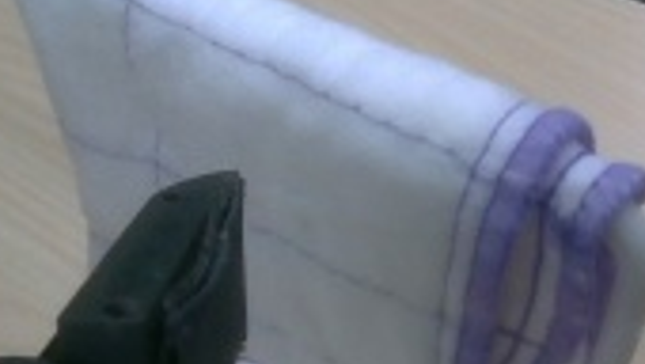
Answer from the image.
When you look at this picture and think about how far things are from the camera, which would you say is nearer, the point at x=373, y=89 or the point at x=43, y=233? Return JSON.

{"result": "point at x=373, y=89"}

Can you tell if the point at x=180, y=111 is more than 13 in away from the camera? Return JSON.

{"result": false}

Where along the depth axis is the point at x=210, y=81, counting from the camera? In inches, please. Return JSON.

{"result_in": 6}

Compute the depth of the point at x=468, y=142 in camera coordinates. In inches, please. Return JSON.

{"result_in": 5}

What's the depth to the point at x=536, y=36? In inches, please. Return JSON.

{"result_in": 17}

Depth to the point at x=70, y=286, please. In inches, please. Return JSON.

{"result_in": 14}

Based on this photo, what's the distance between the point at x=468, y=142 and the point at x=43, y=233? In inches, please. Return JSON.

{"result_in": 12}

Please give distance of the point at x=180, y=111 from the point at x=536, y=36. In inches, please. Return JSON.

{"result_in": 12}

